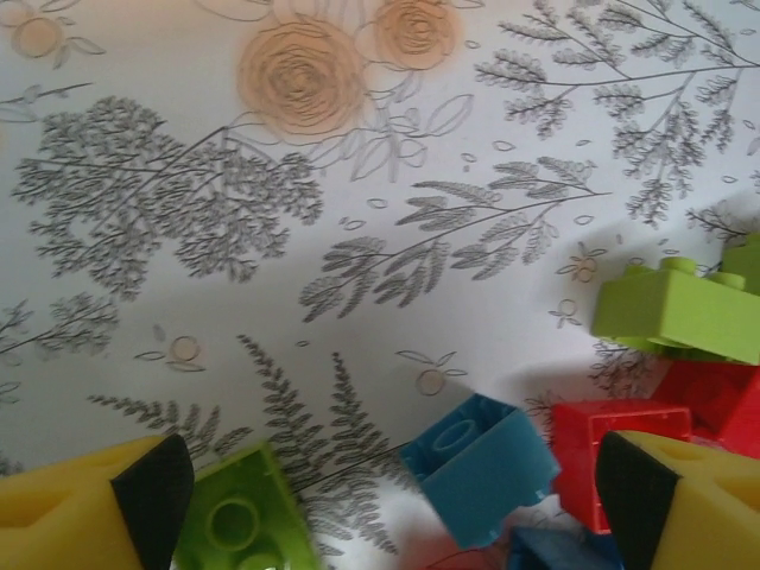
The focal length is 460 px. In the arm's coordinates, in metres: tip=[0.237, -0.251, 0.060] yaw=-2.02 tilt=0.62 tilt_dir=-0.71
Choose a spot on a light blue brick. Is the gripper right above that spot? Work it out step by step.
Light blue brick: at (481, 469)
Where the gripper would land: (365, 422)
Gap right in the image ≈ 0.025 m
Gap up in the image ≈ -0.008 m
Image right, in the arm's axes = (cos(yaw), sin(yaw)) = (cos(-2.02), sin(-2.02)) = (-0.434, -0.901)
Image up, in the arm's axes = (-sin(yaw), cos(yaw)) = (0.901, -0.434)
Move = gap right × image right + gap up × image up = 0.025 × (-0.434, -0.901) + (-0.008) × (0.901, -0.434) = (-0.018, -0.019) m
Goal = tip + move = (0.237, -0.251) + (-0.018, -0.019) = (0.219, -0.270) m
Length of the move = √((-0.018)² + (-0.019)²) = 0.026 m
Lined up (within 0.02 m)? 0.026 ≥ 0.02, so no
